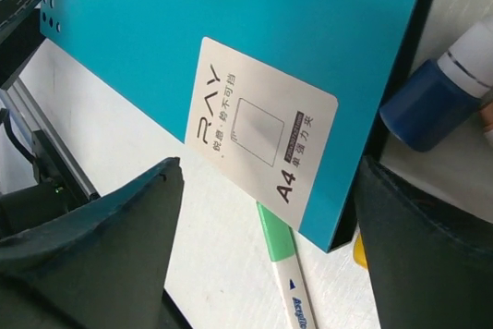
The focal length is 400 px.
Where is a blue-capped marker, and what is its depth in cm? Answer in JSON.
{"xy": [435, 103], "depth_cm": 11.6}
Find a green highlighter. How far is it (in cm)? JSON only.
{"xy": [280, 239], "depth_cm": 19.3}
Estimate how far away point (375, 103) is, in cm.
13.3
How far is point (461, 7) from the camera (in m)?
0.122
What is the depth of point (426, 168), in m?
0.140
